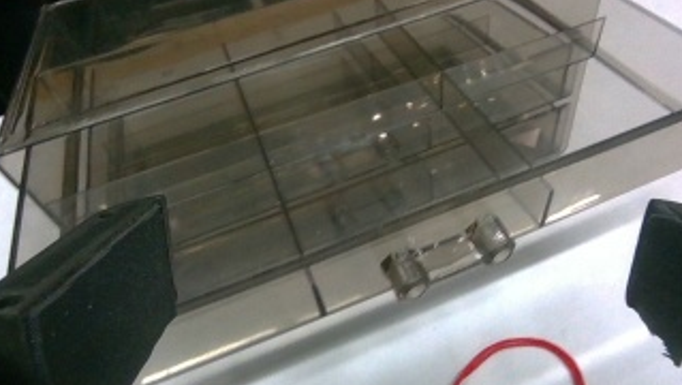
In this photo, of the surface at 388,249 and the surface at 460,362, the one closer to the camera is the surface at 388,249.
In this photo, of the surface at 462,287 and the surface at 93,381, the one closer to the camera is the surface at 93,381.
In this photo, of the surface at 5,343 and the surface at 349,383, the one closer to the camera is the surface at 5,343.
